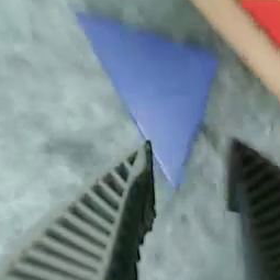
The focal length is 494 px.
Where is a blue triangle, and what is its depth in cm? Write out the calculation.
Location: (154, 79)
Edges: (123, 103), (213, 52)
Apparent span = sqrt((213 - 123)^2 + (103 - 52)^2) = 103 px
Actual span: about 3.4 cm
Depth = focal length * actual span / apparent span = 494 * 3.4 / 103 = 16.3 cm
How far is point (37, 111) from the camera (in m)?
0.171
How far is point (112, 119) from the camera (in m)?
0.172
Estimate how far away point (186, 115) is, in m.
0.165
